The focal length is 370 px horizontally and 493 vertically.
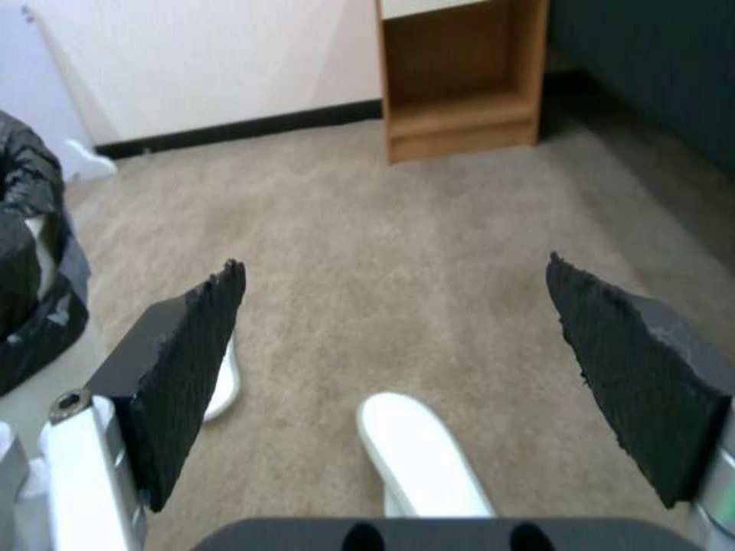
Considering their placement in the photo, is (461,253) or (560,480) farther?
(461,253)

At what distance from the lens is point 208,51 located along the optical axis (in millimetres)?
1227

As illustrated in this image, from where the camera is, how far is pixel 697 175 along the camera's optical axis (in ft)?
2.492

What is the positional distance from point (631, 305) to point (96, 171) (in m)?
1.611

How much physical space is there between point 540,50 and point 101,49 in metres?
1.349

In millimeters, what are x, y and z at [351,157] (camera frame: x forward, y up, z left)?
(1091, 250, 53)

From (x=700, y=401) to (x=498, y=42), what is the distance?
122.2cm

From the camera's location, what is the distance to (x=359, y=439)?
48.1 centimetres

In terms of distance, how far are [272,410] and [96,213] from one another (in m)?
0.925

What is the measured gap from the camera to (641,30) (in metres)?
0.553

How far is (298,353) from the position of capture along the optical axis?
600 millimetres

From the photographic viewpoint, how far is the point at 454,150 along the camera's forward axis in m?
1.003

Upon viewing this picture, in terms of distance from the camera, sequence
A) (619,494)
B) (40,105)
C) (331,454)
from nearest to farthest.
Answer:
(619,494) < (331,454) < (40,105)

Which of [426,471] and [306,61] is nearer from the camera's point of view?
[426,471]

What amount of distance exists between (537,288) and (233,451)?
1.635 feet

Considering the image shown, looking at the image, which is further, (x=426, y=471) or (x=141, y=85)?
(x=141, y=85)

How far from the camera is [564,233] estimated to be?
706 mm

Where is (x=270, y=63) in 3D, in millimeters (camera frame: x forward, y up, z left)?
(1233, 512, 325)

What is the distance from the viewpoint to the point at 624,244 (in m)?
0.660

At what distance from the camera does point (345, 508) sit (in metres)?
0.427

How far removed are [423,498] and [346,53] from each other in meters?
1.095

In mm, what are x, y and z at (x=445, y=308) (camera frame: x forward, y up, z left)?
(621, -46, -125)

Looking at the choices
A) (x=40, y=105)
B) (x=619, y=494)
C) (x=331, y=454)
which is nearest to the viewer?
(x=619, y=494)
